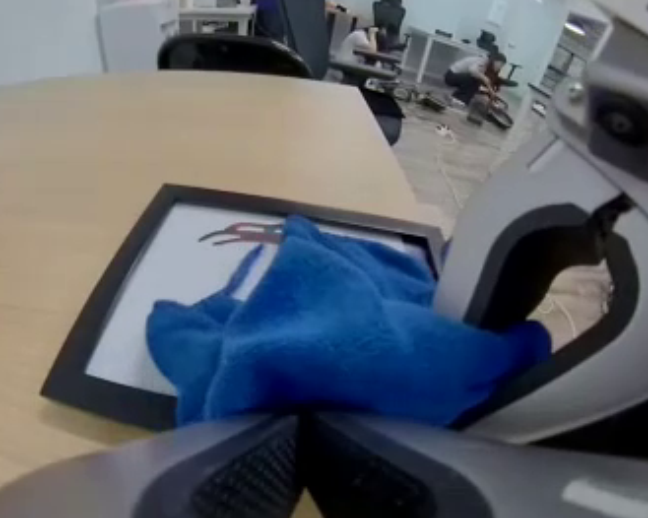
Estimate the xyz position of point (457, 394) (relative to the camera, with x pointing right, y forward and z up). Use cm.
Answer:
(4.4, 9.0, -4.4)

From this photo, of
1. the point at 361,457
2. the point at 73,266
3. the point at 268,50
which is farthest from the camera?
the point at 268,50

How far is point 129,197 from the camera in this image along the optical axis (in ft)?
0.634

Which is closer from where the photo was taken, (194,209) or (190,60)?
(194,209)

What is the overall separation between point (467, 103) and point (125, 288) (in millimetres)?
4401

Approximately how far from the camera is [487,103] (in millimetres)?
3296

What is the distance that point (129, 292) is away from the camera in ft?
0.444

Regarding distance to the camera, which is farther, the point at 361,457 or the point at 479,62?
the point at 479,62

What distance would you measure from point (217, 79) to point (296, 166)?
0.274 meters

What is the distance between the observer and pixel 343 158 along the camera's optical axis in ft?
0.941

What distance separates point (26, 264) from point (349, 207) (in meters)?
0.232

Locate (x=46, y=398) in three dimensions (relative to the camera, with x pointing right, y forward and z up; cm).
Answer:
(-12.6, 9.5, -6.5)

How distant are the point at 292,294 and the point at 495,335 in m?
0.079

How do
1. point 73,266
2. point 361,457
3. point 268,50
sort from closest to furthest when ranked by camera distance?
point 361,457
point 73,266
point 268,50

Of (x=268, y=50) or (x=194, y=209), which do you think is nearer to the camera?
(x=194, y=209)

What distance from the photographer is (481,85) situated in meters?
3.344

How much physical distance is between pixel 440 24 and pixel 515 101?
1.555 metres

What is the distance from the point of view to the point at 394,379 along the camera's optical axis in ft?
0.278

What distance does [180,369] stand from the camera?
11.3 cm

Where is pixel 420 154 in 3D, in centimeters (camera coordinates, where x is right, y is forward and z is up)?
(73.9, 218.6, 78.9)

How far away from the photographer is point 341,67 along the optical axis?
2.968 ft

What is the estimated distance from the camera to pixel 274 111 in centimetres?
34.1

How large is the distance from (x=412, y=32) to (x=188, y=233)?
4654 mm
